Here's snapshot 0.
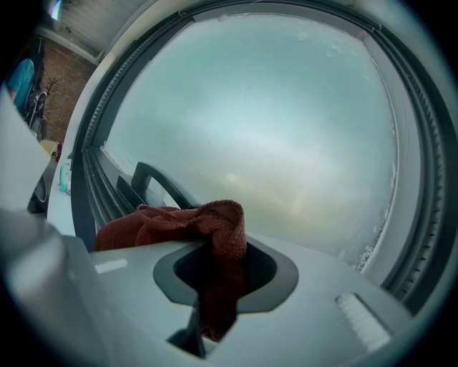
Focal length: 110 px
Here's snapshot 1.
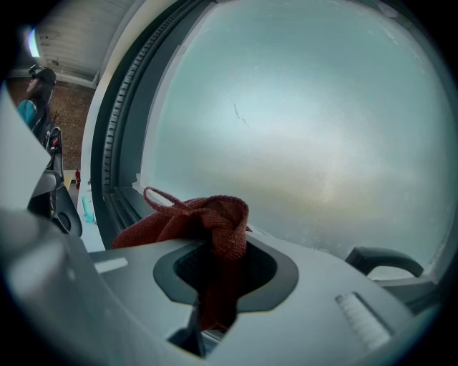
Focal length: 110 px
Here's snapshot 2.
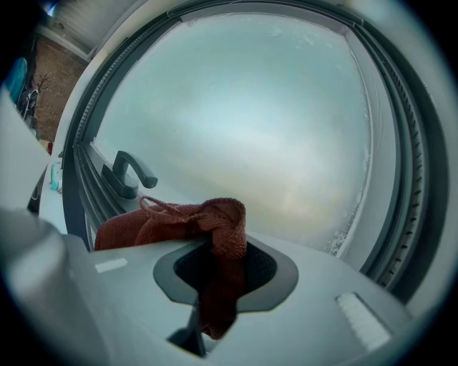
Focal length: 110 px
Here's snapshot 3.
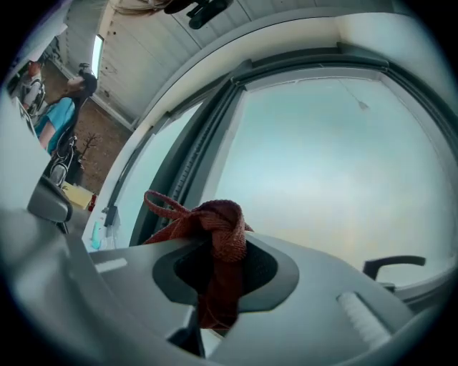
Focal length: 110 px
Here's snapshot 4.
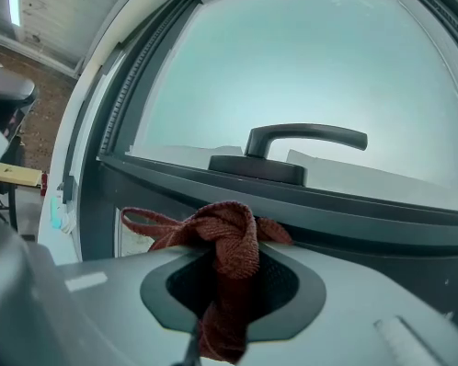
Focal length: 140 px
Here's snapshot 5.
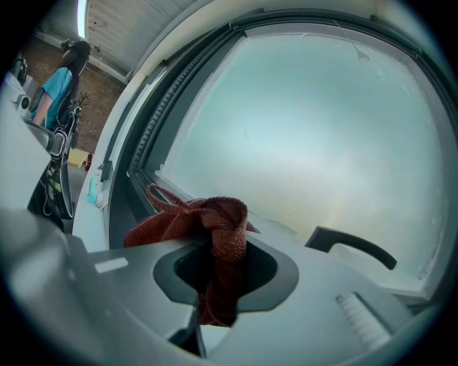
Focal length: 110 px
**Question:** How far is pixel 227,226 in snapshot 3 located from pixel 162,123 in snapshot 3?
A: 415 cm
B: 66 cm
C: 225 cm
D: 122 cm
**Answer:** C

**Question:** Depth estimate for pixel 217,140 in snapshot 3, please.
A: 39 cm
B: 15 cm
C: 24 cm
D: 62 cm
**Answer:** A

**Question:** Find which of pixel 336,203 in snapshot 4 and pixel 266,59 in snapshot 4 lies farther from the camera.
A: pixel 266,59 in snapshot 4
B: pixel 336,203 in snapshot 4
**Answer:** A

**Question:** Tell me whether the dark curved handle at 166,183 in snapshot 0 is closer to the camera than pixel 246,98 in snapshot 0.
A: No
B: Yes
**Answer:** B

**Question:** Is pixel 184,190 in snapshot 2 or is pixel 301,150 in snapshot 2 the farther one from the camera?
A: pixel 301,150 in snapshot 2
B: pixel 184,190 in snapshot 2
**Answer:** B

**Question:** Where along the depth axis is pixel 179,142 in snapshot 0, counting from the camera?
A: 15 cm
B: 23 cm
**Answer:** A

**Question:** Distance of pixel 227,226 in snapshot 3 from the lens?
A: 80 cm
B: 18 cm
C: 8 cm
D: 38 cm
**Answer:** C

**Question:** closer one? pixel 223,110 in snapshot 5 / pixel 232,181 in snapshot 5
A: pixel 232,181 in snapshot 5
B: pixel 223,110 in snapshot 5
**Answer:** A

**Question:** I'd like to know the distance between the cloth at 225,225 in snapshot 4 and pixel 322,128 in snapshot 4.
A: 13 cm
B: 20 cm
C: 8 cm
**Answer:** A

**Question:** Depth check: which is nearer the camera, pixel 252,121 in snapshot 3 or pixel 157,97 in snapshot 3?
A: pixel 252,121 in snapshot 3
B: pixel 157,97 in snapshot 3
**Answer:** A

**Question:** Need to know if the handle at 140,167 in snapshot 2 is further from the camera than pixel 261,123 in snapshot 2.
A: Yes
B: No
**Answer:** B

